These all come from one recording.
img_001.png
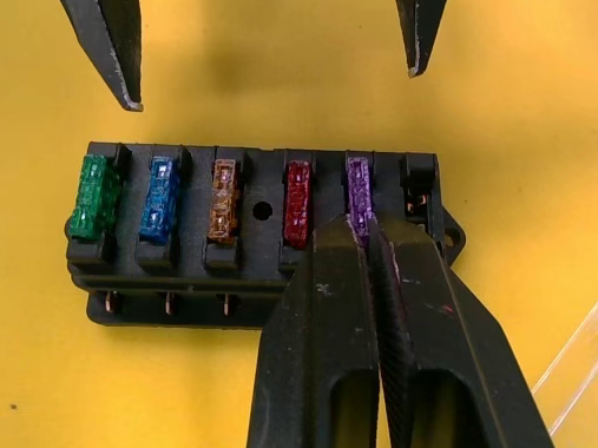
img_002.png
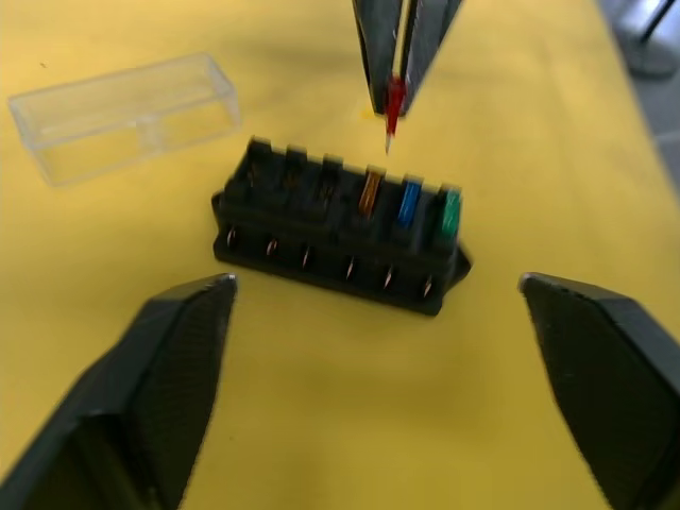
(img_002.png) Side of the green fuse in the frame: right.
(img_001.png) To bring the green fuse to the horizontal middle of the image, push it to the right.
